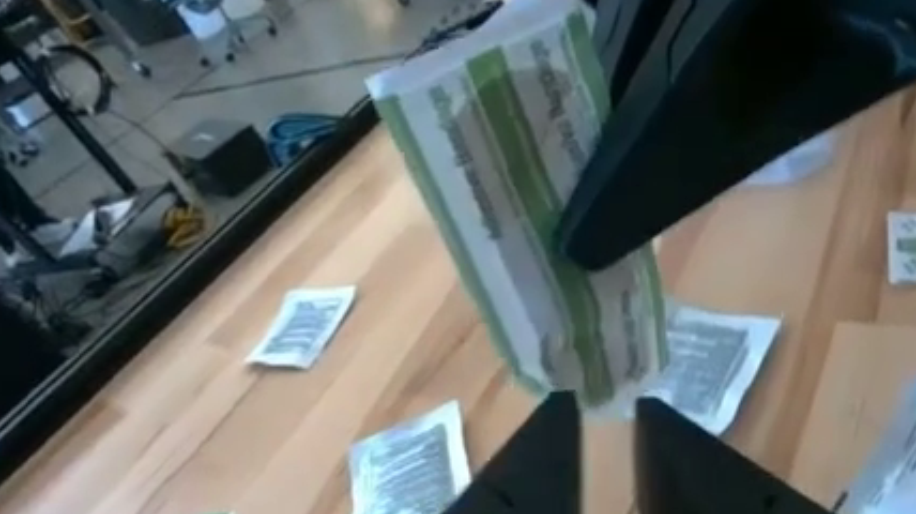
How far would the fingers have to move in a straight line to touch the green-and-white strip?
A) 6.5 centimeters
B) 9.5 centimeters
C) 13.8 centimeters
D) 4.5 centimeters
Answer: D) 4.5 centimeters
